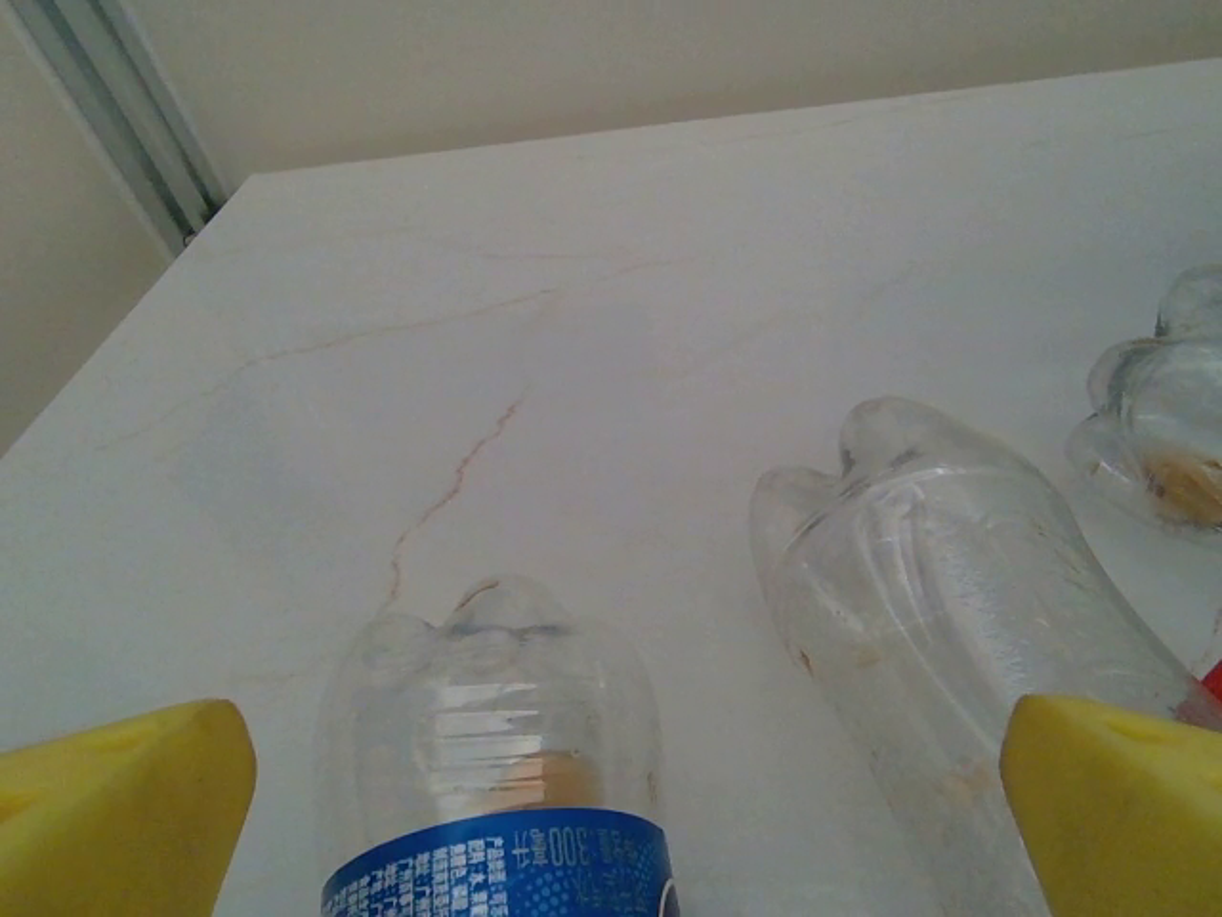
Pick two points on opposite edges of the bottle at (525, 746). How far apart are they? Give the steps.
Real size ~ 8.5 cm
Edge pixels: (317, 746), (659, 746)
Size in pixels = 659 - 317 = 342 px
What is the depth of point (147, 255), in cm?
44.9
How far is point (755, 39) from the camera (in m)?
0.39
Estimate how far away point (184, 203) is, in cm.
45.4
